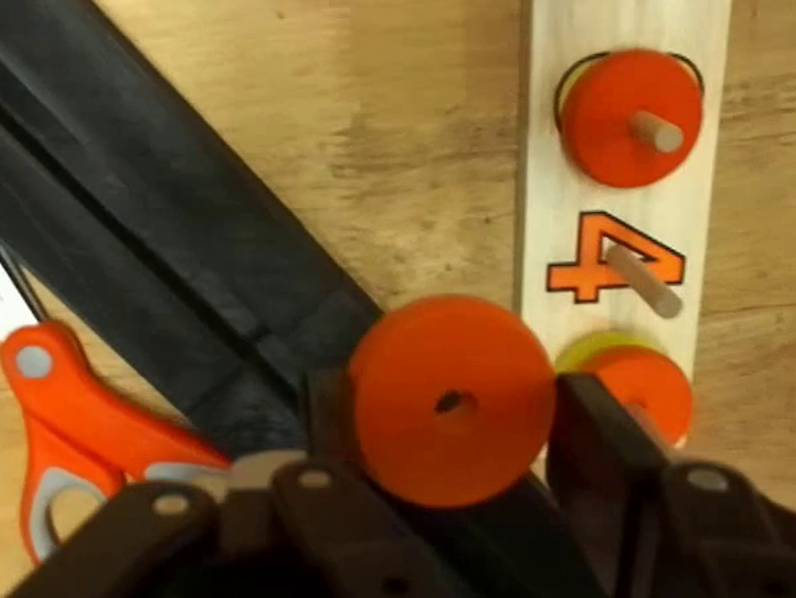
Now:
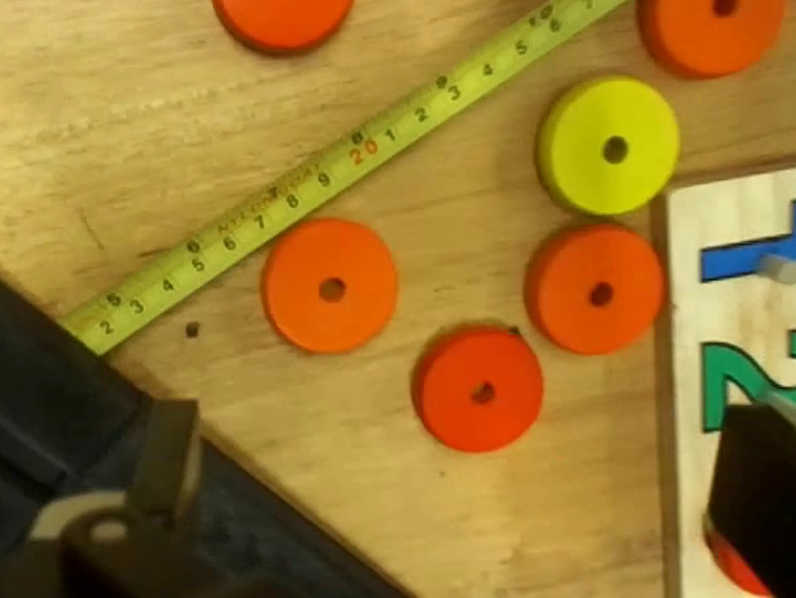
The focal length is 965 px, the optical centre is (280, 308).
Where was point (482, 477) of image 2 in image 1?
[324, 25]
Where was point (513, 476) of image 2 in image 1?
[359, 27]
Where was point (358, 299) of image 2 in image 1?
out of view
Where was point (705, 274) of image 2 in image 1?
out of view
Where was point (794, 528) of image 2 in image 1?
on the gripper
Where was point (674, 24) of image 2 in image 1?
out of view
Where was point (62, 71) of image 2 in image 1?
out of view
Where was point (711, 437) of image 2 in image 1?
out of view
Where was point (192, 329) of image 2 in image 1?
out of view
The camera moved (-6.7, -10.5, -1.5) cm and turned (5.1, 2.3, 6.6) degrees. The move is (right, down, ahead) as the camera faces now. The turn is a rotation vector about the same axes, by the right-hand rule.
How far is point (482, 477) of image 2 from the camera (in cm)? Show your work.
In image 1: (324, 25)
Lens distortion: small
With the camera's turn undone = (324, 25) rotated by (-5.1, -2.3, -6.6) degrees = (258, 115)
Parallax in y = 115 - 477 = -362 px
Pixels from centre = 115 - 308 = -193 px
Depth = (focal length * move down - pixels from centre * move ahead) / parallax = (965 * (-10.5) - (-193) * (-1.5)) / (-362) = (-10132.5 - 289.5) / (-362) = -10422 / (-362) = 28.8 cm
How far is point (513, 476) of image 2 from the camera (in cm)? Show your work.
In image 1: (359, 27)
Lens distortion: small
With the camera's turn undone = (359, 27) rotated by (-5.1, -2.3, -6.6) degrees = (292, 114)
Parallax in y = 114 - 476 = -362 px
Pixels from centre = 114 - 308 = -194 px
Depth = (focal length * move down - pixels from centre * move ahead) / parallax = (965 * (-10.5) - (-194) * (-1.5)) / (-362) = (-10132.5 - 291) / (-362) = -10423.5 / (-362) = 28.8 cm
